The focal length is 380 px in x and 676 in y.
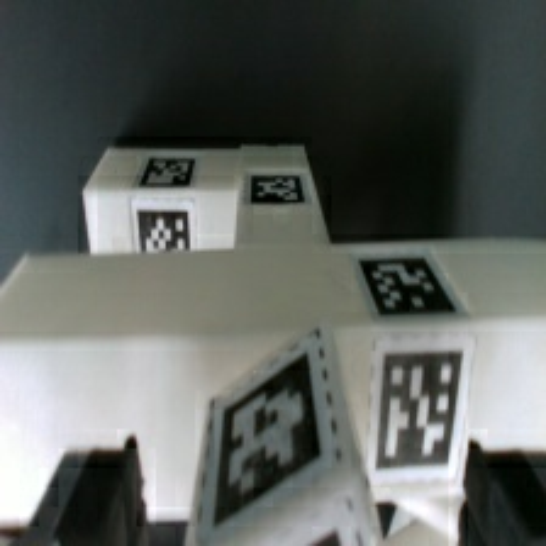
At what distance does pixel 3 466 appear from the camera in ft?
0.312

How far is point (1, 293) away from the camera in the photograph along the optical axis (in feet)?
0.334

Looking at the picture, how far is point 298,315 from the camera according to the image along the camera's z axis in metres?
0.096

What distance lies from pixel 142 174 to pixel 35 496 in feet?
0.273

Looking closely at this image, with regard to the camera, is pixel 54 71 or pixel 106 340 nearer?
pixel 106 340

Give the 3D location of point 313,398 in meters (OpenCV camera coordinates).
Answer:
(0.007, 0.013, 0.070)

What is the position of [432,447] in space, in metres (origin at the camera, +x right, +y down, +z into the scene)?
(0.039, 0.025, 0.098)

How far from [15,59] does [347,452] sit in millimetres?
180

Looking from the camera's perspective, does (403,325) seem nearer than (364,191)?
Yes

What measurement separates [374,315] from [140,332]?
5.6 centimetres

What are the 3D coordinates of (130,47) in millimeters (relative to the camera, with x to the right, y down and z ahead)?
(-64, -55, 170)

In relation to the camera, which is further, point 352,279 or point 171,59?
point 171,59

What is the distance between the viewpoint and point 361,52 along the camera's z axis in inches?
6.88

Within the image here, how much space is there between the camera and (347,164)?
0.612 feet

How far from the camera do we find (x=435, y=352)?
92 mm

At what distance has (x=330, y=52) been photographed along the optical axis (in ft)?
0.572

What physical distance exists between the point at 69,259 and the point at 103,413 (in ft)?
0.108

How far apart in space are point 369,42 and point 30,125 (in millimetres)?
155

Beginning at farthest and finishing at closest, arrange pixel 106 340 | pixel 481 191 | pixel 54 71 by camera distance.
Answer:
pixel 481 191
pixel 54 71
pixel 106 340

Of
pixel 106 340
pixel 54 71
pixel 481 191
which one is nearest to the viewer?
pixel 106 340

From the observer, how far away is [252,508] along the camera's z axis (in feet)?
0.205

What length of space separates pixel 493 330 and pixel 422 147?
105 millimetres

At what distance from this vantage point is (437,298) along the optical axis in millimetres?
98
